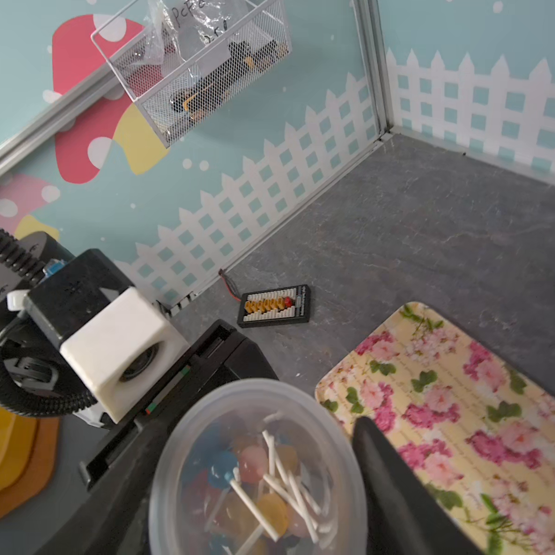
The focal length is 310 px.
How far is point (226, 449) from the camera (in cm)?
9.0
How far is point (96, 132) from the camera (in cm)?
55.7
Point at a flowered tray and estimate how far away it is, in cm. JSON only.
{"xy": [536, 484], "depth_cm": 32.3}
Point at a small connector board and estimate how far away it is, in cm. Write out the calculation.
Pixel: (270, 307)
Endpoints: (239, 309), (310, 302)
Size in the image = sqrt((310 - 239)^2 + (309 - 302)^2) = 71 px
True size ≈ 14.3 cm
Depth = focal length * true size / size in the image = 310 * 14.3 / 71 = 62.4 cm
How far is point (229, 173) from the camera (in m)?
0.71
